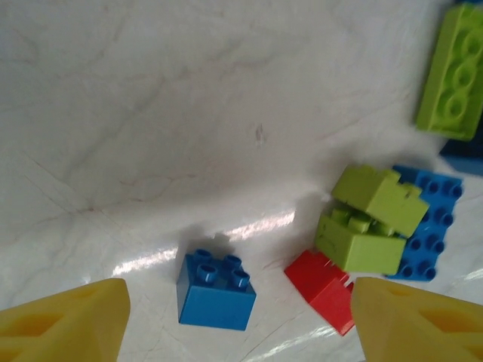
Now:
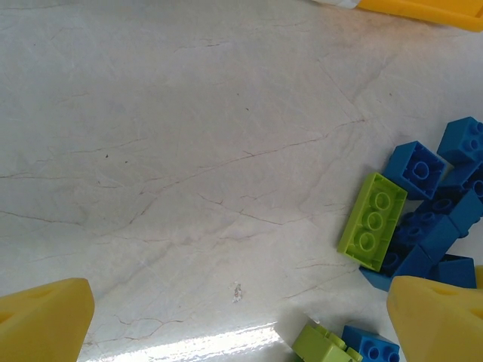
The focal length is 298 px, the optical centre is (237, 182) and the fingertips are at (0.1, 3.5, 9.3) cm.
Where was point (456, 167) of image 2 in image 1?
out of view
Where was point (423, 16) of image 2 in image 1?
out of view
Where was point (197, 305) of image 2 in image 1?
[211, 154]
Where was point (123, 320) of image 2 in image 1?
[123, 180]
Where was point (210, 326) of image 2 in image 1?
[231, 179]
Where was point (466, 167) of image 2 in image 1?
out of view
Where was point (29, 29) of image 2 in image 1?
out of view
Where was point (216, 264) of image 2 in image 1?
[227, 101]
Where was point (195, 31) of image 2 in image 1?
out of view
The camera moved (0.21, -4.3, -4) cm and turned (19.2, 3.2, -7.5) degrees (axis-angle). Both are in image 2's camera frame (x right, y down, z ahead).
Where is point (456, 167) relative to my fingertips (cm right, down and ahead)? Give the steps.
Match in image 1: out of view, so can't triangulate
Depth ~ 24.0 cm
Right of the camera ~ 17.9 cm
Down from the camera ~ -1.2 cm
Offset = (right, down, depth) - fingertips = (17.9, -1.2, 24.0) - (0.1, 3.5, 9.3) = (17.8, -4.7, 14.7) cm
Between the fingers? no
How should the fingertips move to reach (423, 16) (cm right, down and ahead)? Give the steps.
Match in image 1: out of view, so can't triangulate
Depth ~ 22.1 cm
Right of the camera ~ 14.1 cm
Down from the camera ~ -12.5 cm
Offset = (right, down, depth) - fingertips = (14.1, -12.5, 22.1) - (0.1, 3.5, 9.3) = (14.0, -16.0, 12.8) cm
Between the fingers? no
